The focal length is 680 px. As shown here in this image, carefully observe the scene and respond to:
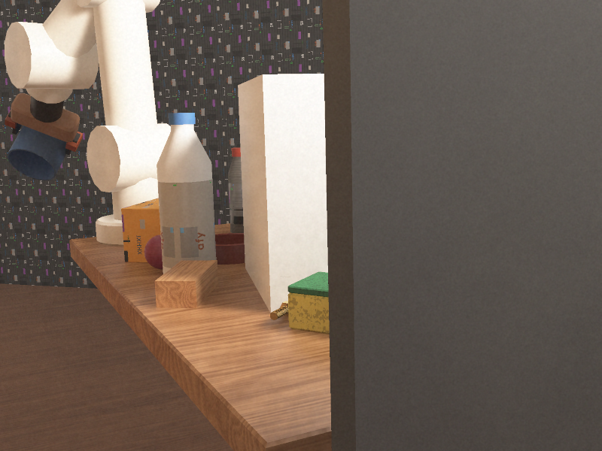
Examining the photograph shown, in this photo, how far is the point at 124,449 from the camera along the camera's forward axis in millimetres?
1899

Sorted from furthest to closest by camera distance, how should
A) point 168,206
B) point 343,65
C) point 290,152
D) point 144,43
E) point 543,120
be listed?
point 144,43 → point 168,206 → point 290,152 → point 543,120 → point 343,65

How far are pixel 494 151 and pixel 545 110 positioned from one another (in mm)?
32

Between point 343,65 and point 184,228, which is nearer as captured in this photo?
point 343,65

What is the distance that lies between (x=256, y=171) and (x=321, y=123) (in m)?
0.09

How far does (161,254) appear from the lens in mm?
814

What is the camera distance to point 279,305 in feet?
2.09

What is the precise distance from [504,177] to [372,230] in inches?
2.63

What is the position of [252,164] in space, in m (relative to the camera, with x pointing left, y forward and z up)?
(0.051, 0.705, 0.064)

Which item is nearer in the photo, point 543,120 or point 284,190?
point 543,120

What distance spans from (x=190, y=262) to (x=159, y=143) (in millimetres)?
324

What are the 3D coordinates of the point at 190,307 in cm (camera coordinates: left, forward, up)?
(10.8, 66.2, -8.0)

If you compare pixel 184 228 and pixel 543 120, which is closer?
pixel 543 120

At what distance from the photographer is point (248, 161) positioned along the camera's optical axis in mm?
735

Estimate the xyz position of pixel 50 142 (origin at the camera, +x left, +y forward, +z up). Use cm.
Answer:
(45.2, 122.2, 15.0)

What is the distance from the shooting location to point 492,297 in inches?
11.34

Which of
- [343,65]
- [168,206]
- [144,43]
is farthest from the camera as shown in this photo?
[144,43]

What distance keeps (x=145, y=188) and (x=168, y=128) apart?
10.3 centimetres

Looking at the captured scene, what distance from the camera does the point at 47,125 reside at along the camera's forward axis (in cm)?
117.5

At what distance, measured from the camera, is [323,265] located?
2.098 ft

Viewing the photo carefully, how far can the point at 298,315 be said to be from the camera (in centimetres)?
58.1

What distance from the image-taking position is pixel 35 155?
1290 millimetres

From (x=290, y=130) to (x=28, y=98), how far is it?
73.9 cm
